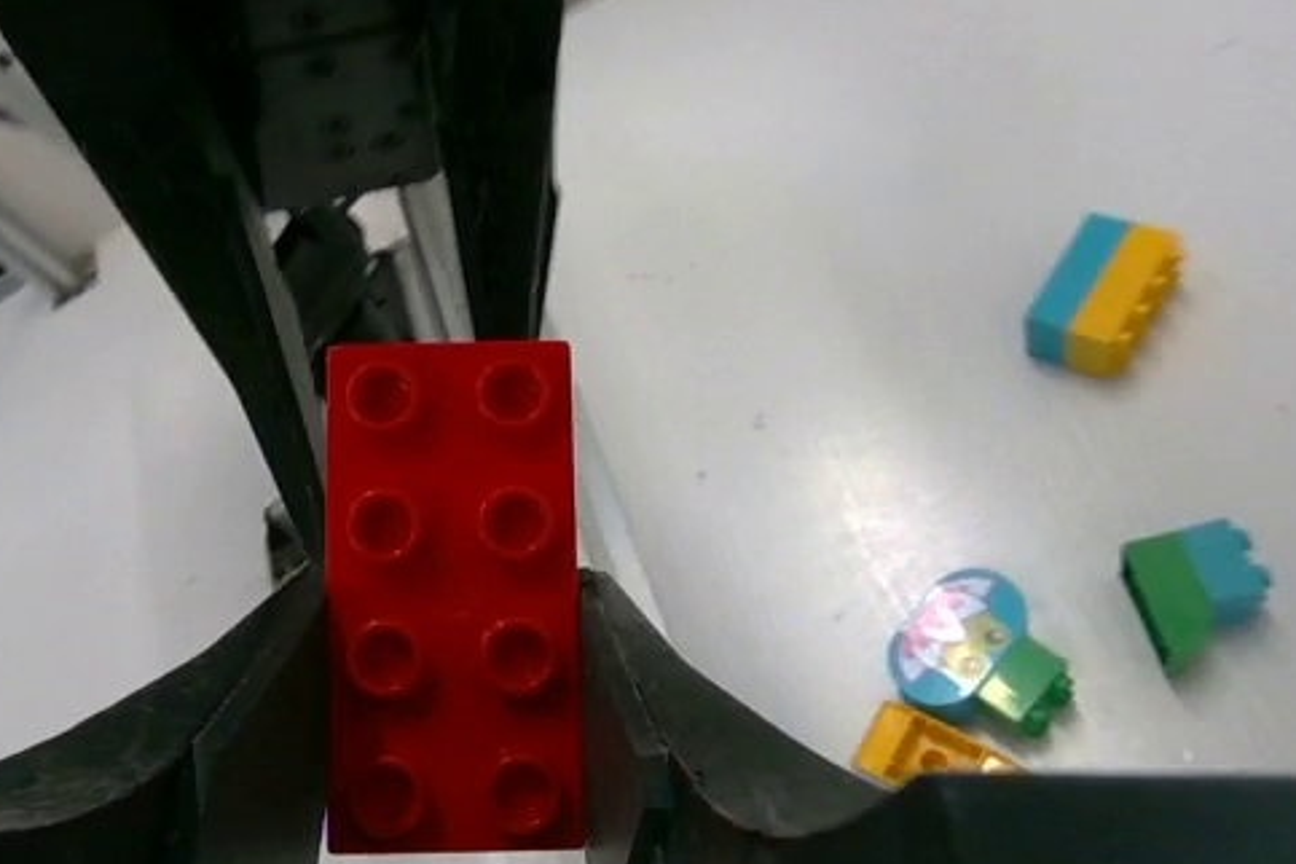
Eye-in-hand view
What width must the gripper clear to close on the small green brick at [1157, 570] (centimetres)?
2.3 cm
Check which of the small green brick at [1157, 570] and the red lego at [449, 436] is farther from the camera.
The small green brick
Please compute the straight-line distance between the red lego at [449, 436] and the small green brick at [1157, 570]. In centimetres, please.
37.8 cm
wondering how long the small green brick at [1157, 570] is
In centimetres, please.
4.8 cm
